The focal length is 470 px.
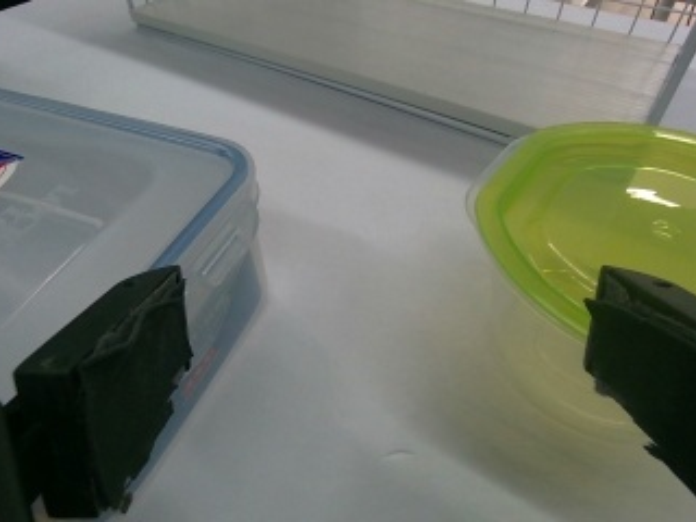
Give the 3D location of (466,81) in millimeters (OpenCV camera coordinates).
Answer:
(73, -110, 290)

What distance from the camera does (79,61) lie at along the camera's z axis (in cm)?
35.7

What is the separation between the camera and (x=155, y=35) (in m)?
0.384

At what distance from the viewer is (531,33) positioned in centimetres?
33.4

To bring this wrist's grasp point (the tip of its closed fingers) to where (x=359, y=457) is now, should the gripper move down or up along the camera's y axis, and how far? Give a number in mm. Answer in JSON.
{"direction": "down", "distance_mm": 59}

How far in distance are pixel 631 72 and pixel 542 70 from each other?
5.5cm

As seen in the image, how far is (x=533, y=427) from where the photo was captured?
0.531ft

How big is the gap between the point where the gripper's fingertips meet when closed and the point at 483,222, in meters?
0.046

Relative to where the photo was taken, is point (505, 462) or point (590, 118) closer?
point (505, 462)

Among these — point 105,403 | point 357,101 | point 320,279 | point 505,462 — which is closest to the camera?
point 105,403

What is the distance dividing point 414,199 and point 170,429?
6.05 inches

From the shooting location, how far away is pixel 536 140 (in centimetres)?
16.6

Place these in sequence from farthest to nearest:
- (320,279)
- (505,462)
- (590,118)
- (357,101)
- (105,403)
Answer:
(357,101) → (590,118) → (320,279) → (505,462) → (105,403)

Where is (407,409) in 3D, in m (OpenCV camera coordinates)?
(0.021, 0.053, 0.168)

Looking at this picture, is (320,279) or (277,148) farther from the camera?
(277,148)

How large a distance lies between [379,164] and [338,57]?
99 millimetres

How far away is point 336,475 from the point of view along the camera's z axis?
0.153 meters

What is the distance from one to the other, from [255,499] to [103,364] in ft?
0.352

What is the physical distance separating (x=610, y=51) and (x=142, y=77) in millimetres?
324

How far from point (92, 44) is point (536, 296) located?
407 mm

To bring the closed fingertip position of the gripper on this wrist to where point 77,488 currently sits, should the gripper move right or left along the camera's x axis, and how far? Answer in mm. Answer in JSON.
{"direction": "left", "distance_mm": 42}

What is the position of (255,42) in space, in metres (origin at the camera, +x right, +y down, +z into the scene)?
(-0.066, -0.156, 0.335)

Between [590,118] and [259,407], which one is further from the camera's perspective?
[590,118]

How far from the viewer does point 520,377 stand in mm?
175

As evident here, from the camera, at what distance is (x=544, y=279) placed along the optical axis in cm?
12.5

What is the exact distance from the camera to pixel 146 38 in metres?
0.383

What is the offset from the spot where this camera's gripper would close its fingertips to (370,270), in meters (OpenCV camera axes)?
(0.002, -0.002, 0.099)
